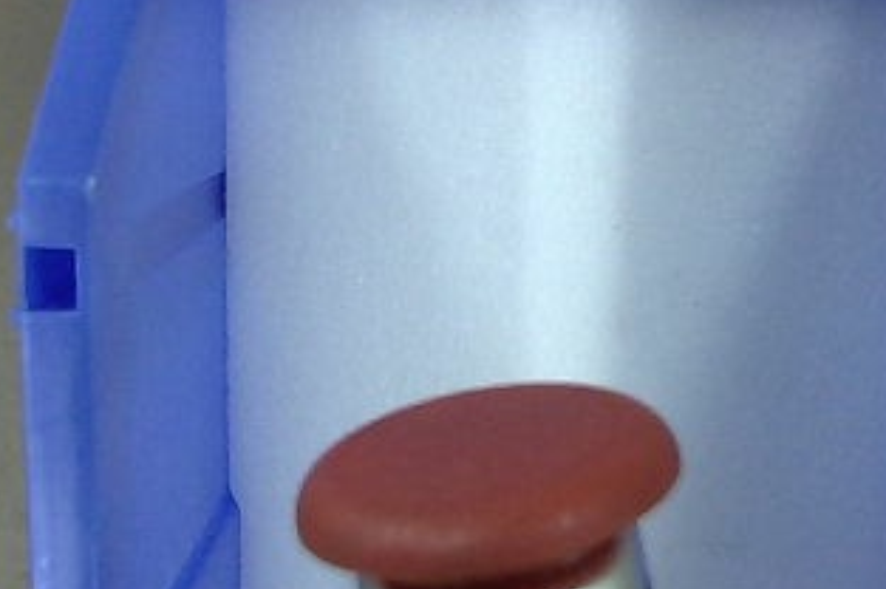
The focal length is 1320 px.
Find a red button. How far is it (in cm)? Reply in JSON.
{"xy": [499, 494], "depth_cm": 14.0}
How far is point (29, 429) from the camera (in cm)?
21.6
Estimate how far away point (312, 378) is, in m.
0.325
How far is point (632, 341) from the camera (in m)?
0.324
